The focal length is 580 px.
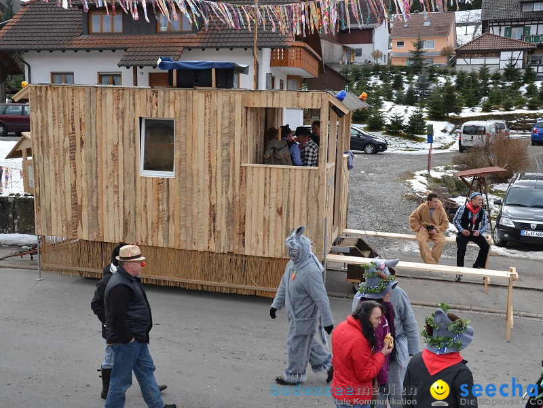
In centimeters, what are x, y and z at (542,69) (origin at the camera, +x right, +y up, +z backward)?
(2368, 1177, -4997)

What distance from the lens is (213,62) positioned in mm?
8862

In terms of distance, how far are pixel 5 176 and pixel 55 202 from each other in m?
5.11

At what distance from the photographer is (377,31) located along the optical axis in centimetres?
5824

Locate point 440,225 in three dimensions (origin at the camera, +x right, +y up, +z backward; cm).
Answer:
(302, -38, -1025)

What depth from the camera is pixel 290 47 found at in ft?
73.5

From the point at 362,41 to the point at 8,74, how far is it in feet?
112

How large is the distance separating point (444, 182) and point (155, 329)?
14135 mm

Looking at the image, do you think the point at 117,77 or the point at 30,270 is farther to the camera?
the point at 117,77

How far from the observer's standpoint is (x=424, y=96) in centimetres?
4149

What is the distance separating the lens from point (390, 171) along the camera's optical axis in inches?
870

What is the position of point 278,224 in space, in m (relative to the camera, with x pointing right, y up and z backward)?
(0.11, -0.32, -8.84)

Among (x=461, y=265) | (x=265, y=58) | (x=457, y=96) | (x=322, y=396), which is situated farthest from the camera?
(x=457, y=96)

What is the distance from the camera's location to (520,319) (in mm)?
8564

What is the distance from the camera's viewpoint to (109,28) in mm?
24838

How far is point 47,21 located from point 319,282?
24134 millimetres

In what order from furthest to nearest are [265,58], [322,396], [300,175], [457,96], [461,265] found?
1. [457,96]
2. [265,58]
3. [461,265]
4. [300,175]
5. [322,396]

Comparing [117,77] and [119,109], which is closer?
[119,109]

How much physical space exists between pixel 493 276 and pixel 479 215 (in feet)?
7.21

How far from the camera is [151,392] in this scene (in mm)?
5370

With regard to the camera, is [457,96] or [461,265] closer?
[461,265]

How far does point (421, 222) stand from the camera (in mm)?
10380

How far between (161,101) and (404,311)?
562 cm
